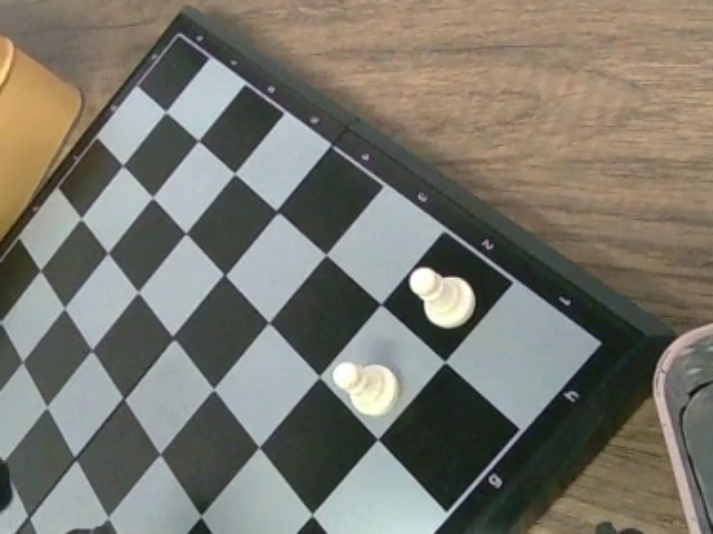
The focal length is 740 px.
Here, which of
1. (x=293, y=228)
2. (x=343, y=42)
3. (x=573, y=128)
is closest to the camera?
(x=573, y=128)

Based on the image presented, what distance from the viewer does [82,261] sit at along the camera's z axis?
331mm

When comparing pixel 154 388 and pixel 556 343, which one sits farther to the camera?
pixel 154 388

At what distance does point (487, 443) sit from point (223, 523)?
0.309 feet

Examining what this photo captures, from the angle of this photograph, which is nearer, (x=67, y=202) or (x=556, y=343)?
(x=556, y=343)

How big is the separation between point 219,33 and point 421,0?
95mm

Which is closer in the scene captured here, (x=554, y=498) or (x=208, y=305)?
(x=554, y=498)

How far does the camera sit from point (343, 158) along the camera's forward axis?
27.7 centimetres

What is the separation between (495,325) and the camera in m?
0.221

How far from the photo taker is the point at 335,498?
8.84 inches

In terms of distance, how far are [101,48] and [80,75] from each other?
0.75 inches

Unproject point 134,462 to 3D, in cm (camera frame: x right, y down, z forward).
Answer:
(-8.3, 7.3, 27.0)

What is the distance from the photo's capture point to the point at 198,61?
344 mm

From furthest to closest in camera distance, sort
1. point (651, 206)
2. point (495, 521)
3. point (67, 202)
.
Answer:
point (67, 202) > point (651, 206) > point (495, 521)

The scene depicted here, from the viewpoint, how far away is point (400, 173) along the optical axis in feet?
0.857

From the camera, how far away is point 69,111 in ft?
1.315

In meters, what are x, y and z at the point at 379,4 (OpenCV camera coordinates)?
(0.010, -0.112, 0.322)

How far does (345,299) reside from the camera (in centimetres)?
25.2

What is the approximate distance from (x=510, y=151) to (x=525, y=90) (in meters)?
0.024

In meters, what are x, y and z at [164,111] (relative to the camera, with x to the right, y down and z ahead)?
(-0.088, -0.071, 0.342)

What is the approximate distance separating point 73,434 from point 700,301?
234 mm

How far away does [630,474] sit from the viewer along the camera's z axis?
202 mm

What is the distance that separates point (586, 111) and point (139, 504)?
20.8cm
